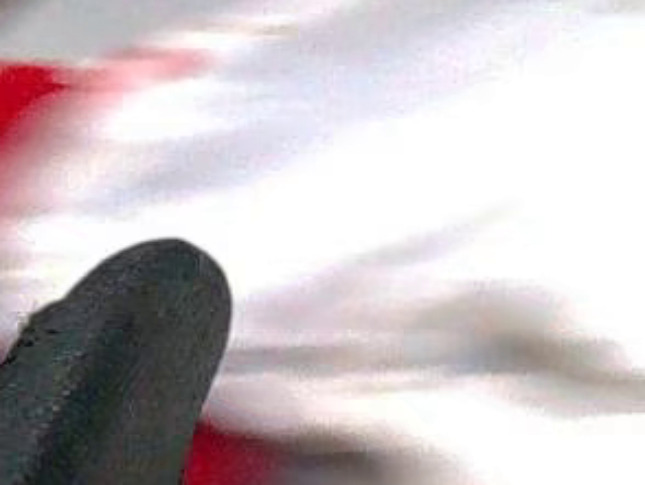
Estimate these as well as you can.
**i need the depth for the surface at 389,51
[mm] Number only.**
287

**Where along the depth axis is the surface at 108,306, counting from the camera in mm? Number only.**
80

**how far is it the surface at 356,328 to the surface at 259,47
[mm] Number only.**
111

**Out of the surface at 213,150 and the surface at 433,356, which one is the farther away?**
surface at 213,150

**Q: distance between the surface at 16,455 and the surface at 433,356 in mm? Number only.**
150

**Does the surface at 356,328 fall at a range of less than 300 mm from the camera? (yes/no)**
yes

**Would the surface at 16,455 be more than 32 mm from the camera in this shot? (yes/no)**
yes

